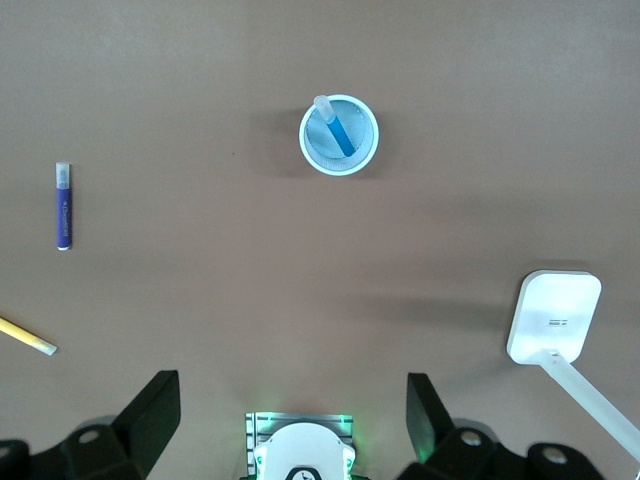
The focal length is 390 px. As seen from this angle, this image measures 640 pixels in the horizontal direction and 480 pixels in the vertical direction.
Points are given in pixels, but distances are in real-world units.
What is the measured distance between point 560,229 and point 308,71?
435mm

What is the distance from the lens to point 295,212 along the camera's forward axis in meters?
0.568

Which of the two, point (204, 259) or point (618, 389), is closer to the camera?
point (204, 259)

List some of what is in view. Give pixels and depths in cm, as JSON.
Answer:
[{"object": "white rounded box", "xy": [552, 316], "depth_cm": 60.7}, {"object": "dark purple marker", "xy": [63, 207], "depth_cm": 55.4}, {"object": "brown counter", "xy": [450, 230], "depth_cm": 57.9}, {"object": "pale blue cup", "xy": [322, 148], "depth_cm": 53.2}, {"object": "yellow marker", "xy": [27, 337], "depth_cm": 63.1}]

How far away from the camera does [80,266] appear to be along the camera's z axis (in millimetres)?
596

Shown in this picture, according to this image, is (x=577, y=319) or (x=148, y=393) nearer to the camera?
(x=148, y=393)

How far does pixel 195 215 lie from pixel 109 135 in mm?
157

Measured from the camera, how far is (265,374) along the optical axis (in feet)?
2.191

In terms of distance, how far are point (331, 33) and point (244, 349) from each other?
1.624 feet

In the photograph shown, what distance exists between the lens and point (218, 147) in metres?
0.535

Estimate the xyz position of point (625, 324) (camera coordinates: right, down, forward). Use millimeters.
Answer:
(503, 138, 636)

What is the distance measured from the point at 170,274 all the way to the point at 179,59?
31.0 cm

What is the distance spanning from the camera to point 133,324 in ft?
2.074

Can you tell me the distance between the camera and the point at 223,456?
735mm

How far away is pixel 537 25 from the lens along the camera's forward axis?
485 mm

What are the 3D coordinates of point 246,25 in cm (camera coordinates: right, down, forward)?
(-9.5, -27.2, 48.3)

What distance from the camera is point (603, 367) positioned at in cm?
66.5
